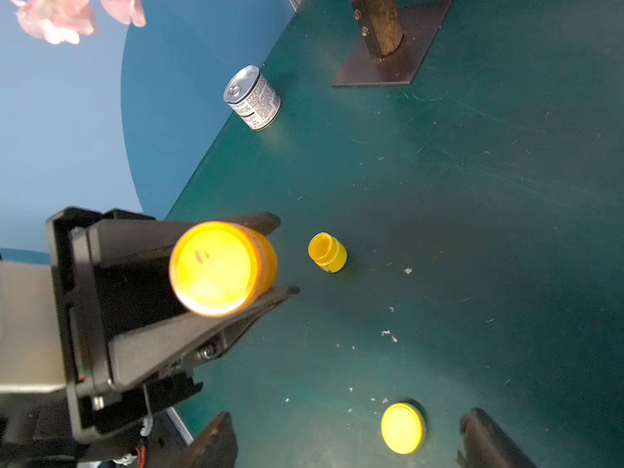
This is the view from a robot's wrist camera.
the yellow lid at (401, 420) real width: 3.5cm
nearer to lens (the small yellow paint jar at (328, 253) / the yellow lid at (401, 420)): The yellow lid
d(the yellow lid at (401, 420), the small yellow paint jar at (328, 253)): 16.0cm
